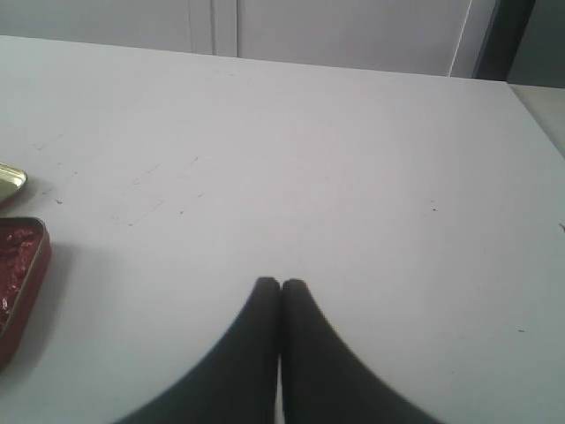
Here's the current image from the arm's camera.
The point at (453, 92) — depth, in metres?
It's 0.575 m away.

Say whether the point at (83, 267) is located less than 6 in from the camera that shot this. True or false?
false

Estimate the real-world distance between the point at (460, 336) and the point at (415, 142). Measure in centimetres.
Somewhere around 24.3 cm.

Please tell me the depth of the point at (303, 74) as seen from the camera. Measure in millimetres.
608 mm, roughly.

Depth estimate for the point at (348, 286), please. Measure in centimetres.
Roughly 30.6 cm from the viewpoint.

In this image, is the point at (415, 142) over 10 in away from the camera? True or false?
true

